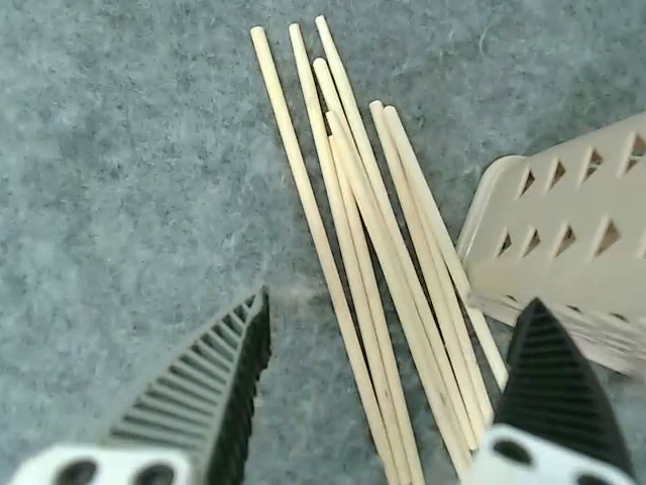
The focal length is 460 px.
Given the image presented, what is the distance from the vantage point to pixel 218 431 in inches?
3.21

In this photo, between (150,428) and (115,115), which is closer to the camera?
(150,428)

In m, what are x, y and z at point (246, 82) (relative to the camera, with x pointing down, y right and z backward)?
(-0.065, -0.028, -0.188)

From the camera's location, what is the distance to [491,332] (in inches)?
7.56

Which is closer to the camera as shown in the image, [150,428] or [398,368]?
[150,428]

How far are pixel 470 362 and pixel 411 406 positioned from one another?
0.100 ft

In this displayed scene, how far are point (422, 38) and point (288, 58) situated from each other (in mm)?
62

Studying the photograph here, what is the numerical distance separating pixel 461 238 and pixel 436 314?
0.118 feet

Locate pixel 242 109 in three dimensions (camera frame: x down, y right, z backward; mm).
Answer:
(-53, -29, -187)

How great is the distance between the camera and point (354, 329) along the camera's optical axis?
184mm

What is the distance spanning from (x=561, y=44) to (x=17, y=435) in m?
0.283

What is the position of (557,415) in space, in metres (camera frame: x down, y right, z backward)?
(0.032, 0.044, -0.084)

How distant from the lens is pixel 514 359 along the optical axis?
0.100 m

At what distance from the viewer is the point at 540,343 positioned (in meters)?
0.104

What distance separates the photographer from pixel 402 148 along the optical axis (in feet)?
0.617

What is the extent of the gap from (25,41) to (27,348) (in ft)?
0.380

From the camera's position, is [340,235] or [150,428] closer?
[150,428]

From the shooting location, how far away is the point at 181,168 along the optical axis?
0.593 ft

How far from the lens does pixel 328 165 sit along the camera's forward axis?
18.4 centimetres

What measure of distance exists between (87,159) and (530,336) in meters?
0.162

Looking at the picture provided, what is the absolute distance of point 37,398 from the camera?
0.172 meters
